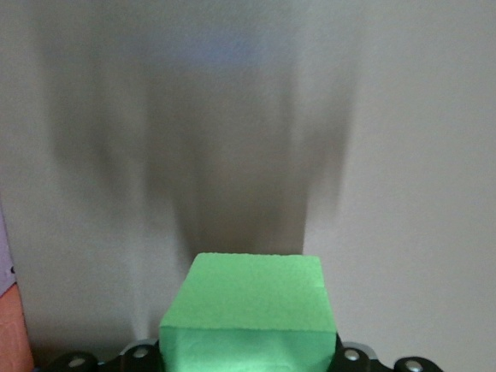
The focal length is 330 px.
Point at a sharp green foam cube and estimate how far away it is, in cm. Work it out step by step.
Location: (248, 329)
Edges: (160, 331), (335, 331)
Span in the image = 335 - 160 = 175 px
Actual span ≈ 5.9 cm
Distance = focal length * actual span / span in the image = 330 * 5.9 / 175 = 11.1 cm
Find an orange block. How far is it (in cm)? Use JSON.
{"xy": [15, 357], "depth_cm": 19.0}
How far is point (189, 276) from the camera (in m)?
0.141
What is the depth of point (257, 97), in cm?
16.0
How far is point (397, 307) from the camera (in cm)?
21.8
